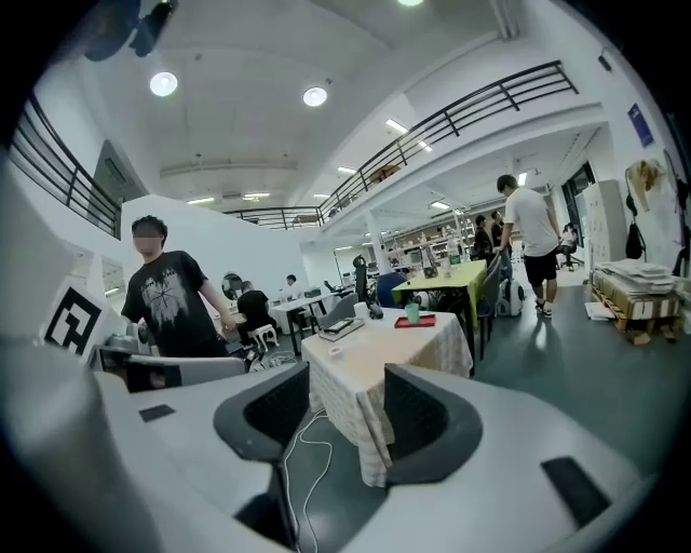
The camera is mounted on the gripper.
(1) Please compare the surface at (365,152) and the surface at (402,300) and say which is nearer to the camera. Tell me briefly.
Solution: The surface at (402,300), I think.
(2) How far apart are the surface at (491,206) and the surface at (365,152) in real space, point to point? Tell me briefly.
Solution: 4.14 m or so.
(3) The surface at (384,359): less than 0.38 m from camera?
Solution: No.
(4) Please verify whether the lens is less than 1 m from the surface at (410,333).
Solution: Yes.
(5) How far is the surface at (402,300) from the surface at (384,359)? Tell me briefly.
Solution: About 0.91 m.
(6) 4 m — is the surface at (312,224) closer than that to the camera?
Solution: No.
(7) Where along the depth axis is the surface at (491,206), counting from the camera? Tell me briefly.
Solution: 3.71 m from the camera.
